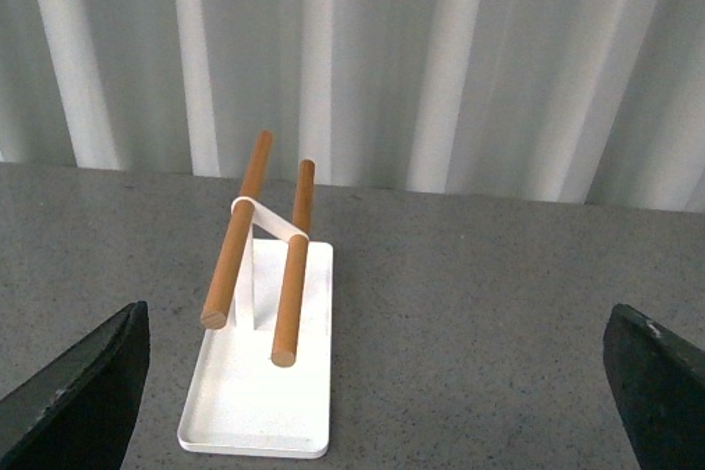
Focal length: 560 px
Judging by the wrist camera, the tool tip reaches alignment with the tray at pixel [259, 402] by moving down.
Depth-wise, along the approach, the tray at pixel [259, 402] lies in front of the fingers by 21.5cm.
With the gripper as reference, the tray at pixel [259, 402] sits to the left.
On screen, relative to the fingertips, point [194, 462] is lower.
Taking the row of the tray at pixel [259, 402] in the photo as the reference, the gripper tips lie above it.
